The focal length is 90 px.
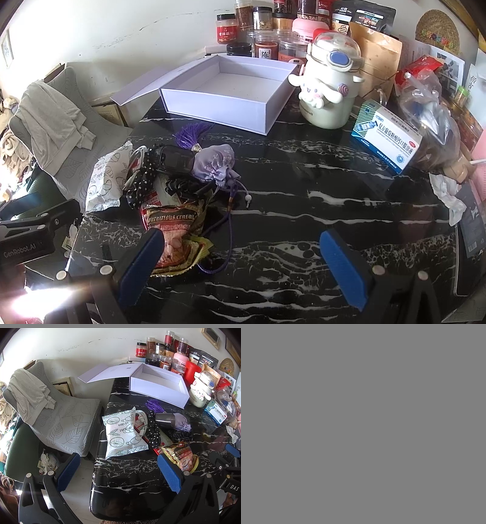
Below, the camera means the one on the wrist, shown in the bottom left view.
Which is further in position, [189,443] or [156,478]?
[189,443]

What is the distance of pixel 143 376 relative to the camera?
0.420m

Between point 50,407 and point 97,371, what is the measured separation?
0.477 metres

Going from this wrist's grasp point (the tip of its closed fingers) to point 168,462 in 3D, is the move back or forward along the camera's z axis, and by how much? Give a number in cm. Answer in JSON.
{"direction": "back", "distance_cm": 4.6}

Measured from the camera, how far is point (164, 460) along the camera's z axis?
89 millimetres

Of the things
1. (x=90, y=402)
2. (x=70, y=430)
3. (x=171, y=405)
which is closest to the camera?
(x=171, y=405)

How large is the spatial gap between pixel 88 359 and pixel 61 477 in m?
0.752

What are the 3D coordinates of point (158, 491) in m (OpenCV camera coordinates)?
(0.084, 0.140, 0.145)

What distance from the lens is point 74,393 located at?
821 millimetres

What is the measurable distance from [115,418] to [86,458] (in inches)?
20.06

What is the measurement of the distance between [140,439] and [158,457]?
0.246 feet

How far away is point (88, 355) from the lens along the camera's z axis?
0.520 metres

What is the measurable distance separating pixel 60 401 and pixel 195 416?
91.4 centimetres

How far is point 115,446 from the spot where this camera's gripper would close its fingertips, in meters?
0.049

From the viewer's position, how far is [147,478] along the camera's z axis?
16.5 centimetres

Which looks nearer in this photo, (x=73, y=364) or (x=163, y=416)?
(x=163, y=416)

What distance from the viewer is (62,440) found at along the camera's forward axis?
0.516 metres

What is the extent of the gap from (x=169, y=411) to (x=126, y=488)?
267 mm

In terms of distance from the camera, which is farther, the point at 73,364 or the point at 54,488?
the point at 73,364

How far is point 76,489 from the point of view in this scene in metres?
0.714

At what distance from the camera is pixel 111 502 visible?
13.6 cm

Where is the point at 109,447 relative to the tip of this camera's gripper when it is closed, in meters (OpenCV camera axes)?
(-0.020, 0.011, 0.052)

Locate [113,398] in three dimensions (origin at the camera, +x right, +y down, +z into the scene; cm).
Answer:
(-2.1, -9.1, 31.1)

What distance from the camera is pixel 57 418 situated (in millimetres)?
588

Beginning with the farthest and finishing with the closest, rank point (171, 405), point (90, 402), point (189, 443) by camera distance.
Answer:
point (90, 402)
point (171, 405)
point (189, 443)

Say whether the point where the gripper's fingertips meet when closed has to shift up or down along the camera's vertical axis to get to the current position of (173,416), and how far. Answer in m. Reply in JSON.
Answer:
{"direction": "up", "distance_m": 0.058}

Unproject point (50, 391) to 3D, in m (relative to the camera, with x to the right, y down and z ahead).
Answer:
(-0.568, -0.276, 0.568)
